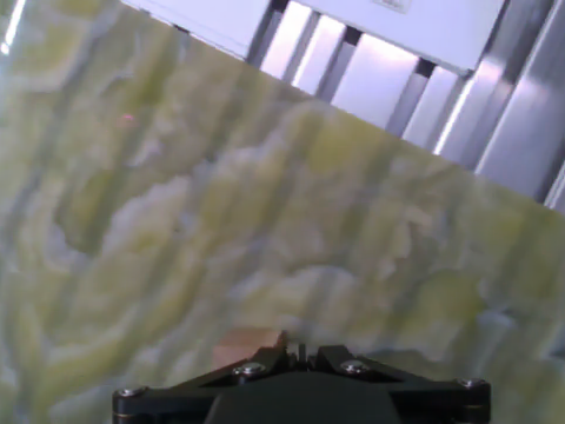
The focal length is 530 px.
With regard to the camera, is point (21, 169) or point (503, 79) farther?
point (21, 169)

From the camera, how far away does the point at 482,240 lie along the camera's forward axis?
0.259 metres

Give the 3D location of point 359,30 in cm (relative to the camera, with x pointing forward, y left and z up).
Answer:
(26.0, -3.8, 9.0)

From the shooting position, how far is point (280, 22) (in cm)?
26.4

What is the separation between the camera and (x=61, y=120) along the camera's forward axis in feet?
0.917

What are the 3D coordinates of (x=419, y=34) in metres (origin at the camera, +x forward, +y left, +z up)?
(0.256, -0.067, 0.087)

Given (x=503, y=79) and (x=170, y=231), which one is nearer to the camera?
(x=503, y=79)

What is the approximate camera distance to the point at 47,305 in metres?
0.287

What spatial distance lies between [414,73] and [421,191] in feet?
0.191

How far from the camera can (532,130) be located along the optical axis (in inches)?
9.98

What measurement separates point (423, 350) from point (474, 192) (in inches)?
3.28

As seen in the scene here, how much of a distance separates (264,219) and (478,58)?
132 mm

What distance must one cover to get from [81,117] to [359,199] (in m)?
0.148

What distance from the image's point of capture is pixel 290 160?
268 mm

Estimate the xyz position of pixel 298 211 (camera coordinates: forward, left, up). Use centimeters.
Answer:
(26.9, -0.8, 0.0)

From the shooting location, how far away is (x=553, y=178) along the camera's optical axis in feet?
0.833

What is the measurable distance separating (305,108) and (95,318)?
153mm

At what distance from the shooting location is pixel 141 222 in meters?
0.278

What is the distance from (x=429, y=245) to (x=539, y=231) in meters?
0.054

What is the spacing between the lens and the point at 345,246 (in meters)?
0.267
